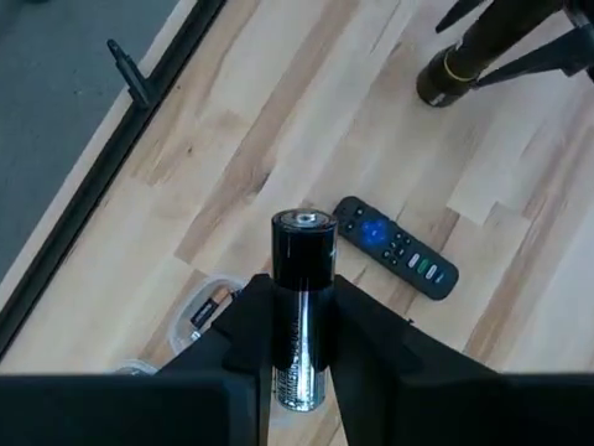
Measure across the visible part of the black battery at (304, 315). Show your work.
Physical size ≈ 4.6 cm
Edge pixels: (304, 209), (304, 411)
Apparent size = 411 − 209 = 202 px
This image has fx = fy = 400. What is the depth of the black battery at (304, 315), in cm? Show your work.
Depth = focal length × physical size / apparent size = 400 × 4.6 / 202 = 9.1 cm
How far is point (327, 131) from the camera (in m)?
0.430
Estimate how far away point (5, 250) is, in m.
1.139
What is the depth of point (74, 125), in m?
1.195
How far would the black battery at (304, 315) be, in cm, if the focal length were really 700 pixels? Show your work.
Depth = focal length × physical size / apparent size = 700 × 4.6 / 202 = 15.9 cm
